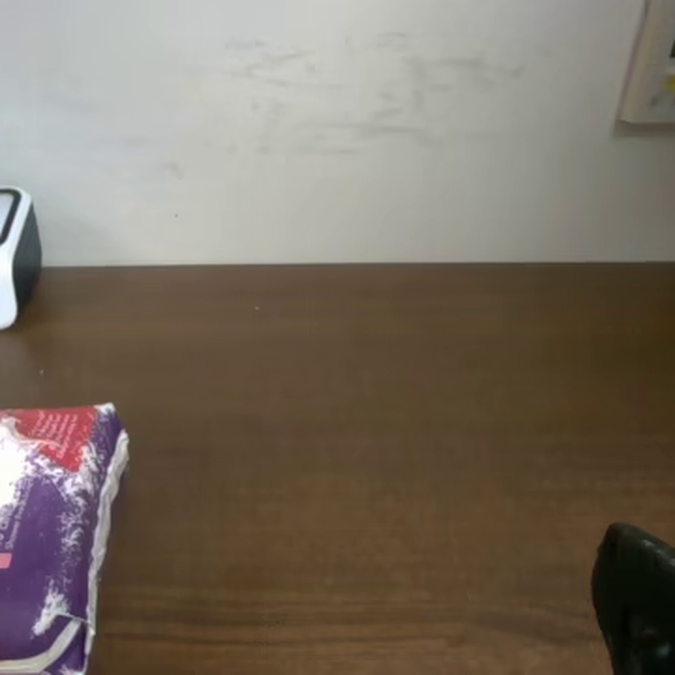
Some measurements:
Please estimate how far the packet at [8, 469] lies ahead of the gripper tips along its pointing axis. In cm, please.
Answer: Roughly 14.9 centimeters.
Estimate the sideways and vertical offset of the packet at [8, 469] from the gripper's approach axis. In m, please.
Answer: Move 0.122 meters to the left and 0.096 meters down.
